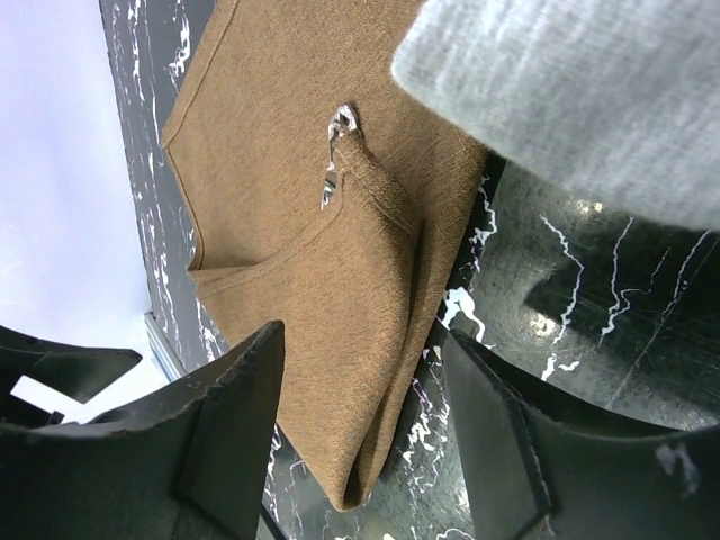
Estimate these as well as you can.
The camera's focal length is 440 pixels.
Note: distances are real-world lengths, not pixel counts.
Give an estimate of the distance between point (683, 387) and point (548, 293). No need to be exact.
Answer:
about 4 cm
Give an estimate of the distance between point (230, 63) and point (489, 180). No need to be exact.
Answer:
about 20 cm
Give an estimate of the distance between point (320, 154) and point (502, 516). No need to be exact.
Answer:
about 18 cm
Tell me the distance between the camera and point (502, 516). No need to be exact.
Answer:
about 8 cm
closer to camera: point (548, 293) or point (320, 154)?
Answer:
point (548, 293)
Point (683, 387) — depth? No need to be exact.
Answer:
about 12 cm
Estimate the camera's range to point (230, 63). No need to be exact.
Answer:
about 27 cm
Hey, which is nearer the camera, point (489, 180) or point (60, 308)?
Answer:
point (489, 180)
